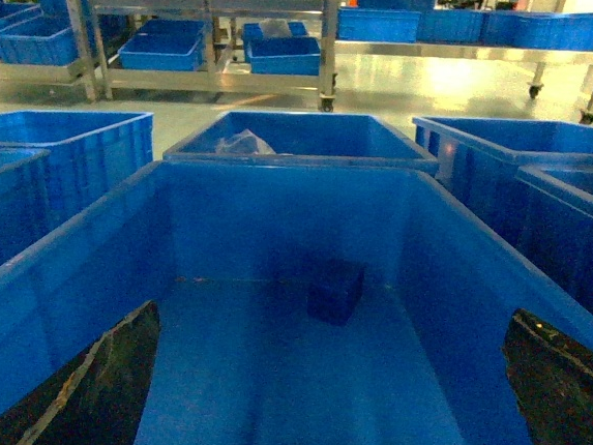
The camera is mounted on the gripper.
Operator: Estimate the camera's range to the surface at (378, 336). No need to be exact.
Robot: around 44 cm
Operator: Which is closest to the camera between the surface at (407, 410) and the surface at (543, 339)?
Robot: the surface at (543, 339)
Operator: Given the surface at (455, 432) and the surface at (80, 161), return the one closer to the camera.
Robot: the surface at (455, 432)
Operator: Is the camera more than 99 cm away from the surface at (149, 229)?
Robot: no
